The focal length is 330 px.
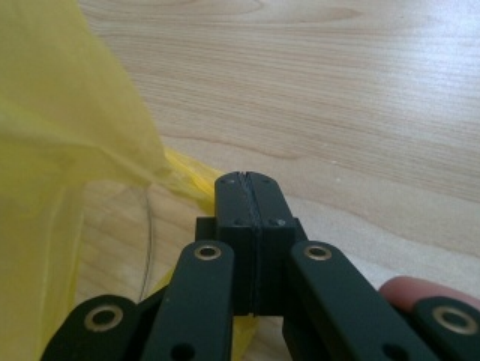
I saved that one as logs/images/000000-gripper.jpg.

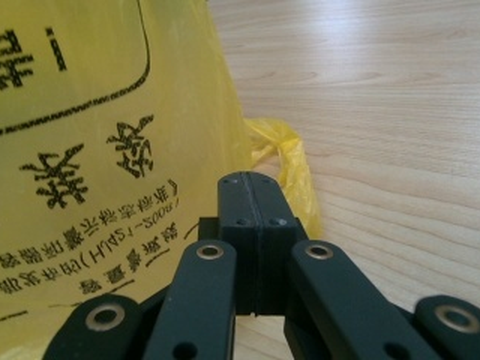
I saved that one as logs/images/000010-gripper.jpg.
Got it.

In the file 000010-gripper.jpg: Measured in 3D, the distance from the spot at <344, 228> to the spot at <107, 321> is 5.2 in.
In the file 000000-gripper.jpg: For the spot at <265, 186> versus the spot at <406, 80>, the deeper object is the spot at <406, 80>.
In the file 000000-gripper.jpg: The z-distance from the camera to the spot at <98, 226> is 4.1 in.
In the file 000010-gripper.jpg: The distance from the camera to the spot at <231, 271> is 2.6 in.
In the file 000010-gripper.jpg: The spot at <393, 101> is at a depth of 8.9 in.
